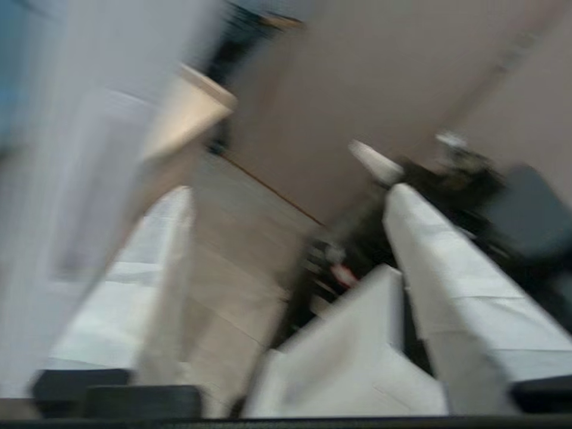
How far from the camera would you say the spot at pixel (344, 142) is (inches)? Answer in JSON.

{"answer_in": 93.7}

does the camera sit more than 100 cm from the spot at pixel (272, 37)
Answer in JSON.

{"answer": true}

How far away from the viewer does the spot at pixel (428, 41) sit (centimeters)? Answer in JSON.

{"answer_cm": 200.4}

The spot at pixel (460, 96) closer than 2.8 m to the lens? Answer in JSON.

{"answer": true}

